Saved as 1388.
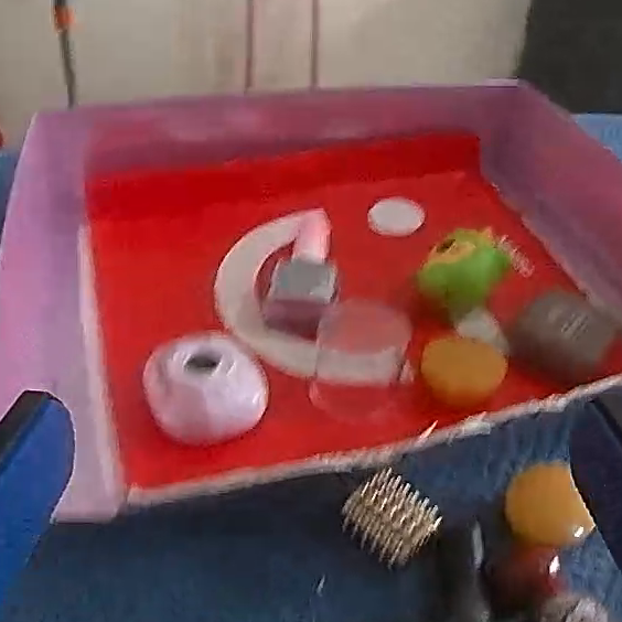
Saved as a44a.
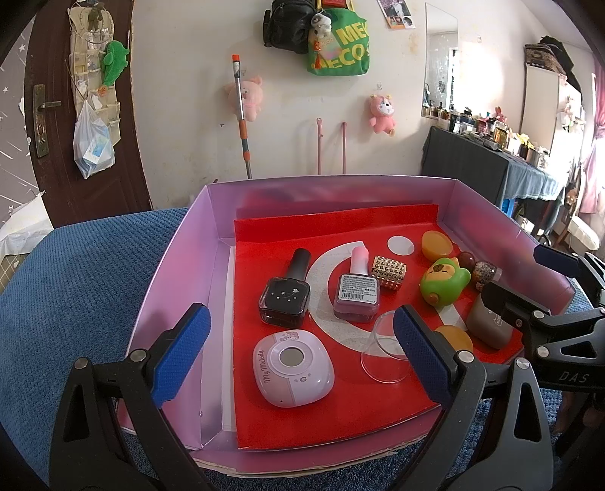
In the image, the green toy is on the right.
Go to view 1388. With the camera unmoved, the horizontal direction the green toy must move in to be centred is left.
